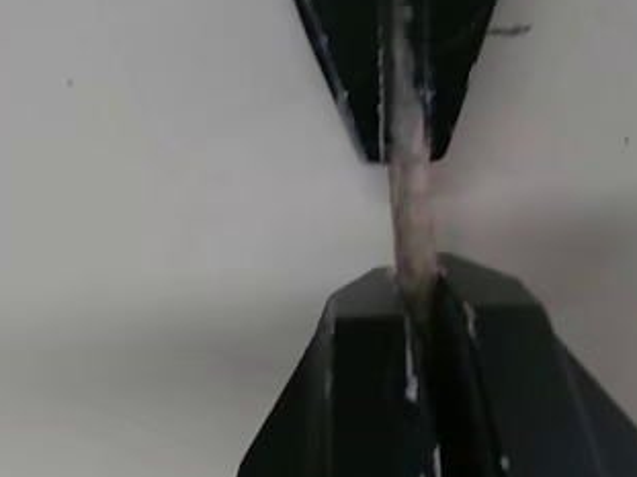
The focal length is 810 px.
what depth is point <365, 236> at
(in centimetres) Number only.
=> 10.2
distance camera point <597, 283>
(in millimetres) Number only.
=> 97
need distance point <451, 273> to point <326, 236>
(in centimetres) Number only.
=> 2.3
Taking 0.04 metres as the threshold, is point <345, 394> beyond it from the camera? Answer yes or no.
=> Yes.
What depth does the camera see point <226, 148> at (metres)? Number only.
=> 0.106
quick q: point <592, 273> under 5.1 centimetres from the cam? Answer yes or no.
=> No.
